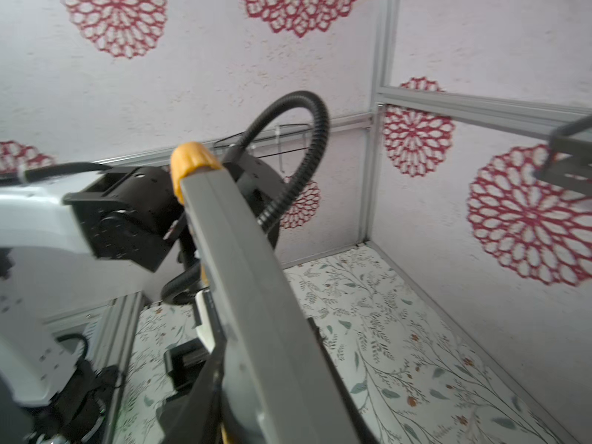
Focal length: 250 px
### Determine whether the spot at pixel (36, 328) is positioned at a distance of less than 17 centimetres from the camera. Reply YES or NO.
NO

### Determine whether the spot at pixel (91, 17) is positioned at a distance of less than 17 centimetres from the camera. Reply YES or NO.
NO

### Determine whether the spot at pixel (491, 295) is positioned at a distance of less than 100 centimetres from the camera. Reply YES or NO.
YES

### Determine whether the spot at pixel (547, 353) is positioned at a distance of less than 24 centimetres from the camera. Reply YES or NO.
NO

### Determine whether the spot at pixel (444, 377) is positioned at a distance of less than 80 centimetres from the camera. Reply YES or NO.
YES

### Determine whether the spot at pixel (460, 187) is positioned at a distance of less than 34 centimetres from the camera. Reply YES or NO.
NO

